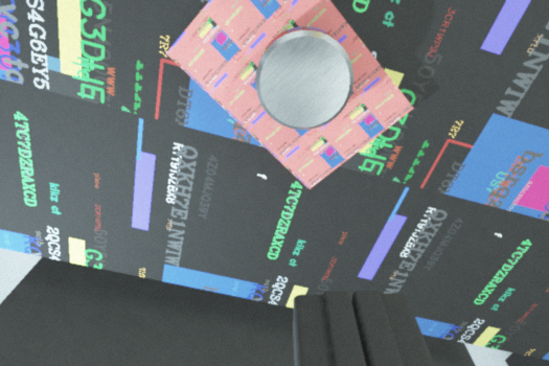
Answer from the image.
> On which side, left or right, of the fingers is the book at column 234, row 59?
a: right
b: left
b
> Which is the shorter reach from the fingertips, the can at column 304, row 78 or the spot at column 545, row 193?
a: the spot at column 545, row 193
b: the can at column 304, row 78
b
> I need to line up with the spot at column 130, row 33. How far sideways?
a: left: 0.16 m
b: right: 0.16 m
a
> Along the line the hand is pointing, how far ahead of the fingertips does the book at column 234, row 59 lie?
a: 0.27 m
b: 0.06 m
c: 0.13 m
a
